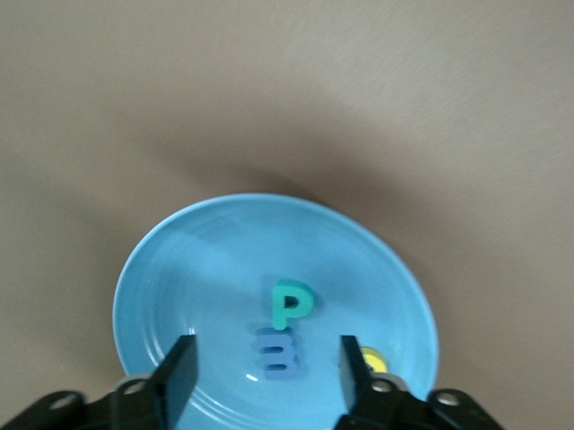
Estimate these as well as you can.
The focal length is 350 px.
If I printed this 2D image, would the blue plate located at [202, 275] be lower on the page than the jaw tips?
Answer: no
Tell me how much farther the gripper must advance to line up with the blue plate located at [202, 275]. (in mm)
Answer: 58 mm
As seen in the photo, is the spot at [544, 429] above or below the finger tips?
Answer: below
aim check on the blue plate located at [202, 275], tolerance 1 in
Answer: no
